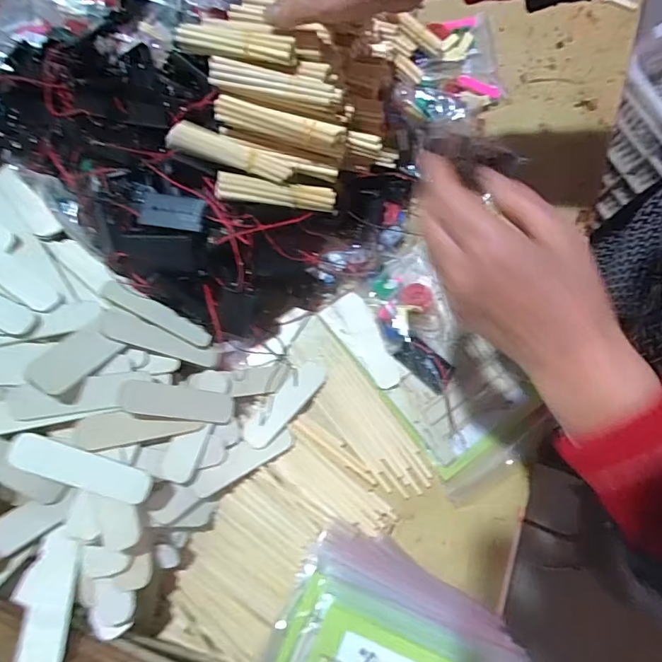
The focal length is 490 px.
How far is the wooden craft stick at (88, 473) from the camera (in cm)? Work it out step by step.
Endpoints: (9, 446), (149, 493)
Real size ≈ 11.6 cm
Size in the image = sqrt((149 - 9)^2 + (493 - 446)^2) = 148 px
Distance = focal length * real size / size in the image = 490 * 11.6 / 148 = 38.4 cm
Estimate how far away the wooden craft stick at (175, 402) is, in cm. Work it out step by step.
Endpoints: (118, 396), (234, 408)
Real size ≈ 10.3 cm
Size in the image = sqrt((234 - 118)^2 + (408 - 396)^2) = 117 px
Distance = focal length * real size / size in the image = 490 * 10.3 / 117 = 43.1 cm
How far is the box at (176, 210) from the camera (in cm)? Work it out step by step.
Endpoints: (139, 207), (204, 216)
Real size ≈ 5.7 cm
Size in the image = sqrt((204 - 139)^2 + (216 - 207)^2) = 66 px
Distance = focal length * real size / size in the image = 490 * 5.7 / 66 = 42.3 cm
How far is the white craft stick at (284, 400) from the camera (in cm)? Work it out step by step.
Endpoints: (320, 365), (247, 443)
Real size ≈ 10.6 cm
Size in the image = sqrt((320 - 247)^2 + (443 - 365)^2) = 107 px
Distance = focal length * real size / size in the image = 490 * 10.6 / 107 = 48.5 cm
